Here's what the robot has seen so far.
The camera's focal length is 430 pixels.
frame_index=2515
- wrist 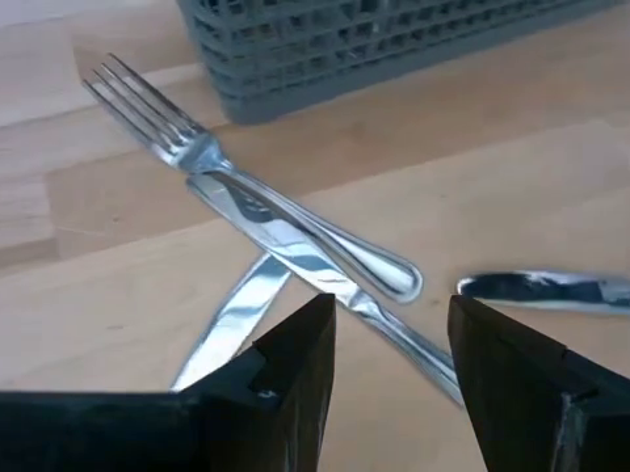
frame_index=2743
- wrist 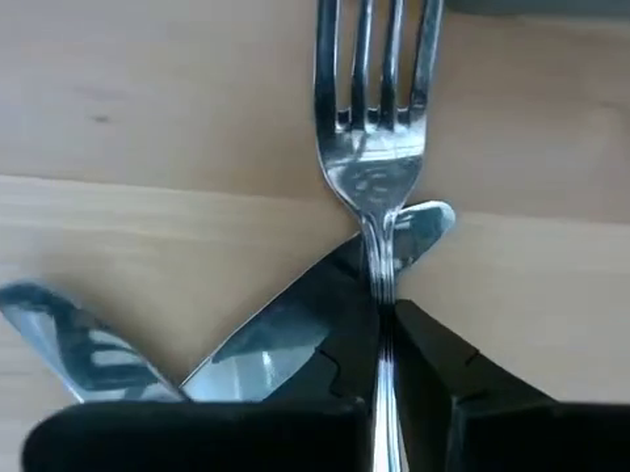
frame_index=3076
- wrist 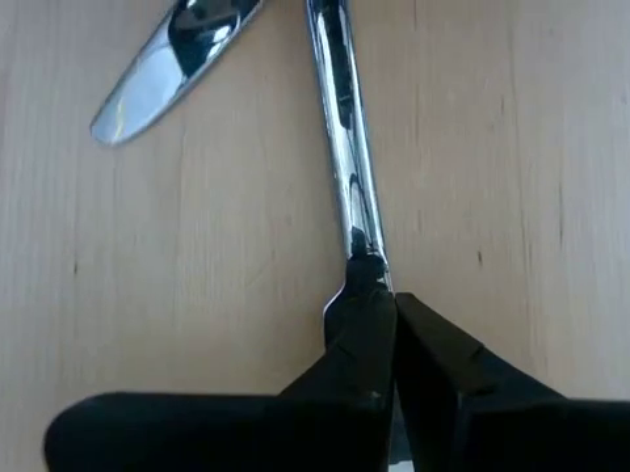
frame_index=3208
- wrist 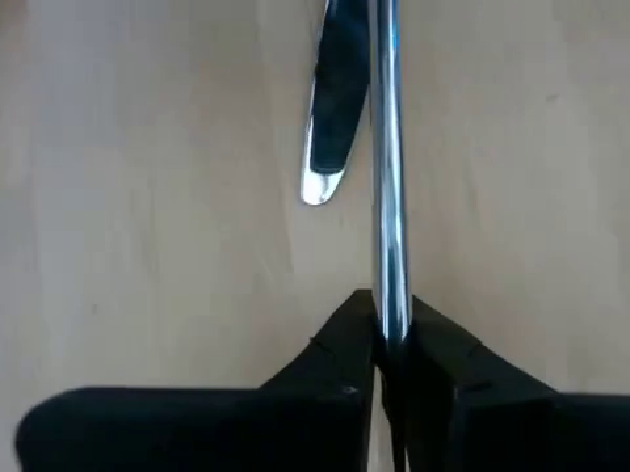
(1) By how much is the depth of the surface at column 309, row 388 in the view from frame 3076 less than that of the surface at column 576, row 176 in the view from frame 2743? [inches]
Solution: 1.8
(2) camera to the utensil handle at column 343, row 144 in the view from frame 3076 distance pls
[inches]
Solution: 3.5
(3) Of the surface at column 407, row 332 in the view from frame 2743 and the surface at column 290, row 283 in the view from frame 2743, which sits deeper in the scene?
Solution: surface at column 290, row 283 in the view from frame 2743
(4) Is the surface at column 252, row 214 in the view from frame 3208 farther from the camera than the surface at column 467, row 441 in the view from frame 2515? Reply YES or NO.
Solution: NO.
